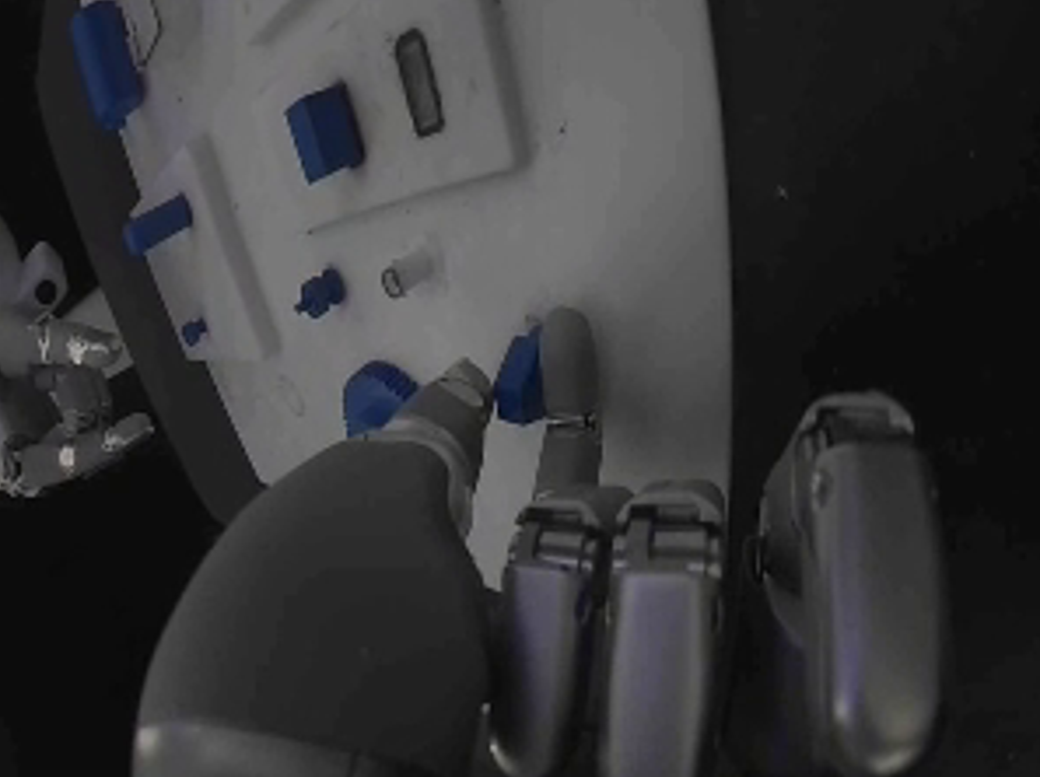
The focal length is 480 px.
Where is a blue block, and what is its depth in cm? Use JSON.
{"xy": [323, 124], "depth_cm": 12.9}
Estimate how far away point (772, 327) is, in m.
0.105
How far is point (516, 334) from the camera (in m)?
0.151
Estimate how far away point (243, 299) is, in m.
0.233
